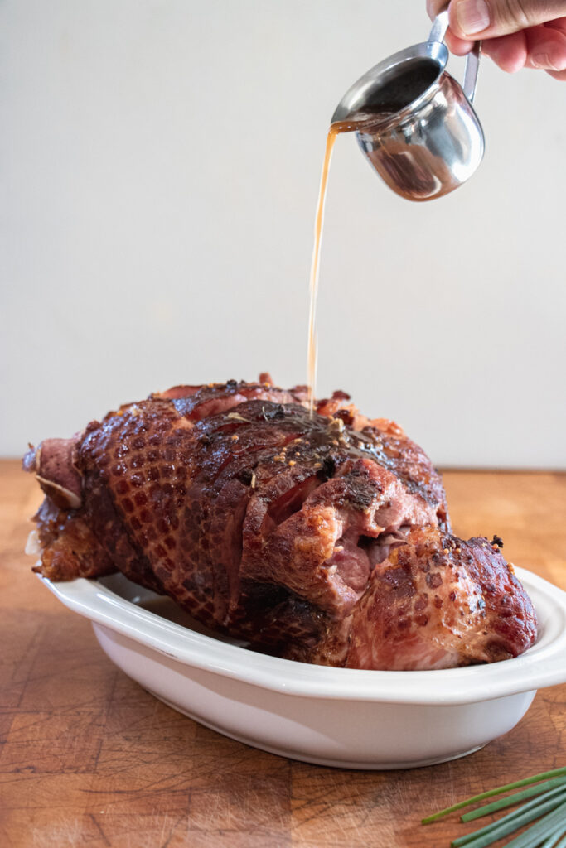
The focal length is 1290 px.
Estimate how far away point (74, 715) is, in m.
0.623
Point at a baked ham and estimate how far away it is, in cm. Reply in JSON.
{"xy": [278, 527], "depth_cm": 58.0}
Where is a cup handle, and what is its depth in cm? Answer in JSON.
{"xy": [469, 60], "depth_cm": 67.9}
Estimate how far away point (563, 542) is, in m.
0.849
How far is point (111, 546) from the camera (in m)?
0.647
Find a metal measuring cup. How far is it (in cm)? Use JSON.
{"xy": [418, 118], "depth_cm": 62.5}
